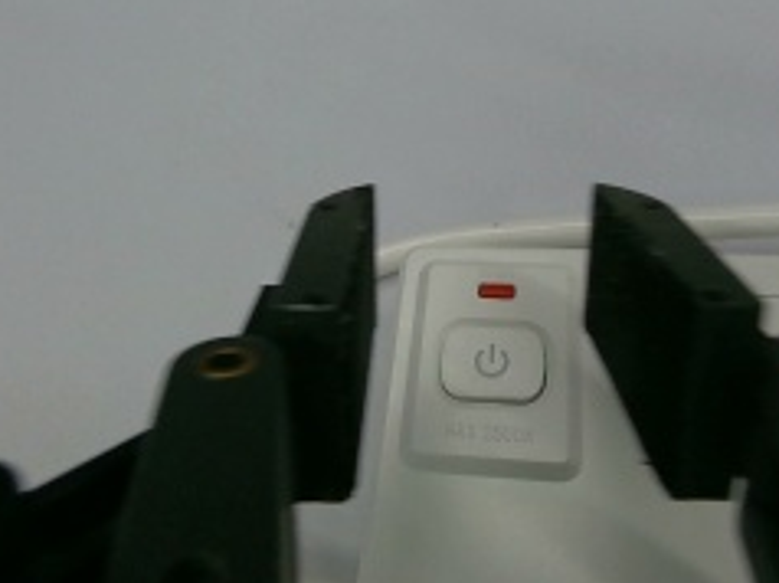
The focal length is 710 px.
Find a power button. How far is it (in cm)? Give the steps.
Pixel: (492, 352)
Edges: (443, 361), (544, 361)
Apparent size = 544 - 443 = 101 px
True size ≈ 1.7 cm
Distance from the camera = focal length · true size / apparent size = 710 · 1.7 / 101 = 12.0 cm
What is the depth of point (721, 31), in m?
0.194
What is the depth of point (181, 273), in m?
0.169
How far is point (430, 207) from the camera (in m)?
0.172
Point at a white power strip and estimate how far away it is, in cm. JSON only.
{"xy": [522, 502], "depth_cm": 10.9}
